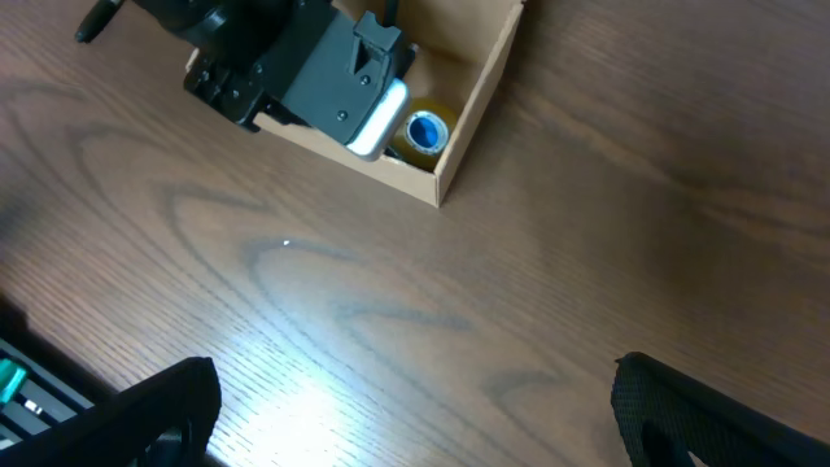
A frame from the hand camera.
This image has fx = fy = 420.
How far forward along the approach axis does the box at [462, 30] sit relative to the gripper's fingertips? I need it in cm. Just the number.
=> 29.7
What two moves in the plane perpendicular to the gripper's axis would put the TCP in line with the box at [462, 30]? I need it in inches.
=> right 1.5, up 3.1
